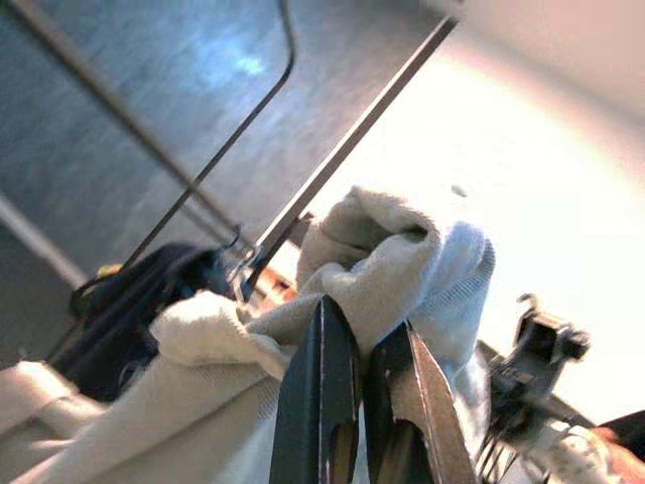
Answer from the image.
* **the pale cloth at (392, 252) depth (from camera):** 87 millimeters
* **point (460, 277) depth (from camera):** 105 millimeters
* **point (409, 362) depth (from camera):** 76 millimeters
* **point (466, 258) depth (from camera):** 103 millimeters
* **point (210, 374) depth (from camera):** 115 millimeters
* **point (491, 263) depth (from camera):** 110 millimeters
